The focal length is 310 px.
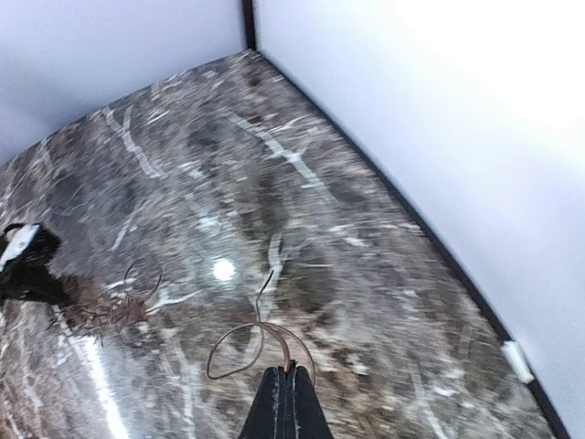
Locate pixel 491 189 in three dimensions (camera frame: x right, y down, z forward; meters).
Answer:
(0.234, -0.034, 0.300)

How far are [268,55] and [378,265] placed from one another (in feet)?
1.76

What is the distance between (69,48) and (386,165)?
65.0 centimetres

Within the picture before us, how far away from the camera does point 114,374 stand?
0.31 m

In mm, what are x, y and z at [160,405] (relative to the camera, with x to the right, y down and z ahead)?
(-138, 207, 290)

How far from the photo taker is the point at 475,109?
0.28 meters

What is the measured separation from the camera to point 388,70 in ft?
1.21

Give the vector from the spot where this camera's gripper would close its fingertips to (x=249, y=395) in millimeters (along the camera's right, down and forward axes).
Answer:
(-37, 136, 206)

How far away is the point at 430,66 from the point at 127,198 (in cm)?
45.2

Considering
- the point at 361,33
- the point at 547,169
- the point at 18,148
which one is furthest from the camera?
the point at 18,148

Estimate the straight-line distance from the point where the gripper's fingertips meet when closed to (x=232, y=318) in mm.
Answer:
266

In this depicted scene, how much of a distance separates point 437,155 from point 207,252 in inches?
12.53

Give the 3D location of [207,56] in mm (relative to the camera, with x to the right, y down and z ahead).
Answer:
(-183, -394, 669)

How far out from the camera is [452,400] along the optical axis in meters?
0.28

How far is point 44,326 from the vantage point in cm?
33.1

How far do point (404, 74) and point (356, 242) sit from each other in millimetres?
224

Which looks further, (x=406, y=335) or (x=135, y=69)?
(x=135, y=69)

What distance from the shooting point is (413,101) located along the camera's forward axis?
1.164 ft

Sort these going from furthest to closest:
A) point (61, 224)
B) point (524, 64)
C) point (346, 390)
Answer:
point (61, 224) > point (346, 390) > point (524, 64)

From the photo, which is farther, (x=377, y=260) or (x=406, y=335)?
(x=377, y=260)

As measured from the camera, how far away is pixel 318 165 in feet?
1.50

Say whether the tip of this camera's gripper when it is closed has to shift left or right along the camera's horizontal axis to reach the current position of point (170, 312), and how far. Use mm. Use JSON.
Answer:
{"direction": "left", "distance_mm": 136}

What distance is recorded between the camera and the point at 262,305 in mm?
353

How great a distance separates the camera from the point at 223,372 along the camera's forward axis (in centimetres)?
31.3

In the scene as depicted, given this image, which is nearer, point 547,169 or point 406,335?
point 547,169

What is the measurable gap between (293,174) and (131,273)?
0.27 meters

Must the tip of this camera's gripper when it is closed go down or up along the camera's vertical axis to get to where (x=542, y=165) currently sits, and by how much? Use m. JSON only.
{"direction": "up", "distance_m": 0.105}
